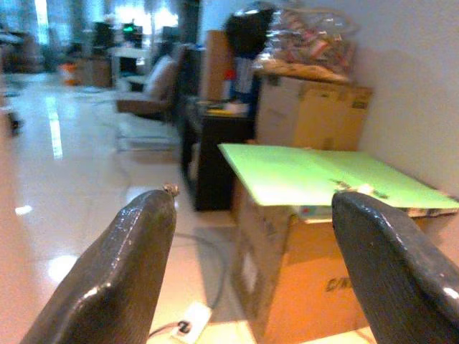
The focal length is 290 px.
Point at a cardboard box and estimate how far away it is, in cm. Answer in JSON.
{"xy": [302, 112], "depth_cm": 107.8}
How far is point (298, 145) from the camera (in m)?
1.138
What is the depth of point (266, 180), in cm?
81.8
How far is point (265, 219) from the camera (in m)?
0.896
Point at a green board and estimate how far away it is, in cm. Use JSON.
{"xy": [281, 175], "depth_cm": 86.3}
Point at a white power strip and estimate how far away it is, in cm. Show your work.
Pixel: (198, 313)
Edge pixels: (183, 317), (203, 330)
Apparent size = sqrt((203 - 183)^2 + (330 - 317)^2) = 24 px
True size: about 7.9 cm
Depth = focal length * true size / apparent size = 290 * 7.9 / 24 = 95.5 cm
